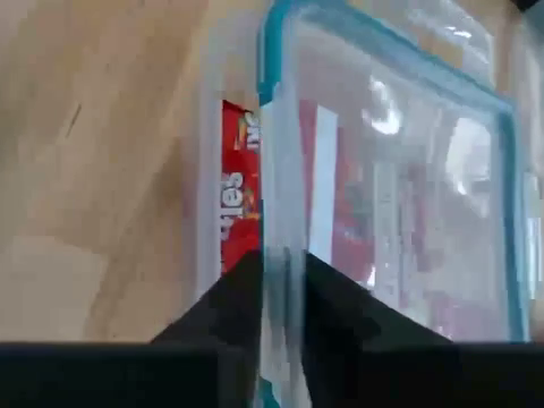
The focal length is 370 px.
[request] The spot at pixel <339, 98> is how far from the camera? Measure in cm.
[reply] 16.3 cm
[request] Let me know the depth of the spot at pixel <476, 47>. Measure in cm.
[reply] 42.0 cm
[request] How much distance lies between the spot at pixel <537, 65> and the spot at pixel <394, 115>, point to point? Measure in cm.
[reply] 38.4 cm
[request] Would you say the spot at pixel <537, 65> or the spot at pixel <105, 326> is farther from the camera?
[reply] the spot at pixel <537, 65>
[request] Could you work out the distance between the spot at pixel <161, 147> and the spot at pixel <105, 326>? Measure in cm.
[reply] 9.5 cm
